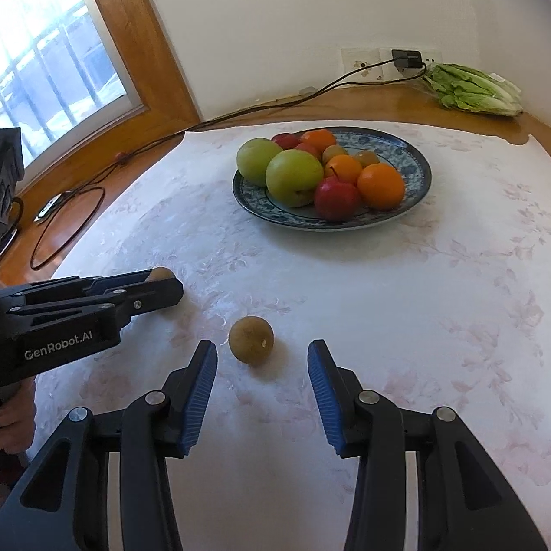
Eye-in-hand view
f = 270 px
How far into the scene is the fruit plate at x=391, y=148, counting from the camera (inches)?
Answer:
Its depth is about 8.7 inches.
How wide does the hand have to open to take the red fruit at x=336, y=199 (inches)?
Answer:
It's about 1.2 inches across.
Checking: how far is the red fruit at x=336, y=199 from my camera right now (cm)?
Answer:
The red fruit at x=336, y=199 sits about 16.5 centimeters away.
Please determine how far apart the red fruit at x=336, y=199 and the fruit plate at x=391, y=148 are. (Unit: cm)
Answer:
That's roughly 12.6 centimeters.
